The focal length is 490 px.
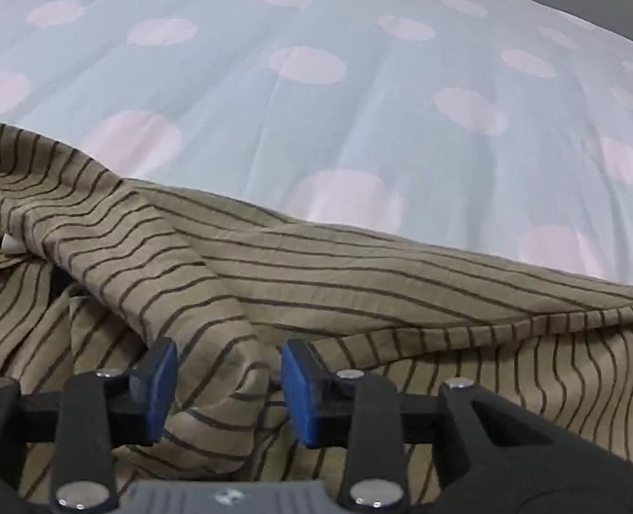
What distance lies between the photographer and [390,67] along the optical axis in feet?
1.45

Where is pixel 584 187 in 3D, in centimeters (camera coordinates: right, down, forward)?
(21.3, -5.0, 35.4)

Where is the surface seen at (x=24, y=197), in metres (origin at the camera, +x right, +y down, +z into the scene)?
(-0.151, -0.031, 0.231)

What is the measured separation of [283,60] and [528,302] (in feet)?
0.97

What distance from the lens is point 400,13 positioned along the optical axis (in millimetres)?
561

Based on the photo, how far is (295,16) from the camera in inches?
19.81

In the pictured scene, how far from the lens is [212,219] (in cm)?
26.1

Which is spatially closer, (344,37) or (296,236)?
(296,236)

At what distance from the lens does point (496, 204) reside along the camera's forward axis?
31.8cm

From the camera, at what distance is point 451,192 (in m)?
0.32

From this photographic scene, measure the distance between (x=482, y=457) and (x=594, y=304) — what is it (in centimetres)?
21.8

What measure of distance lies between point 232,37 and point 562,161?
0.32 m

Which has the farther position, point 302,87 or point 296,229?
point 302,87

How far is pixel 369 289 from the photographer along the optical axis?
0.761 feet

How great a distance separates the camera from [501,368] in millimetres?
230

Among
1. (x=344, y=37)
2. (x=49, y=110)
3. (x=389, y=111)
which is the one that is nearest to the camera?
(x=49, y=110)

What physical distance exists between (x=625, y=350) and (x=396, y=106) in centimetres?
25.0
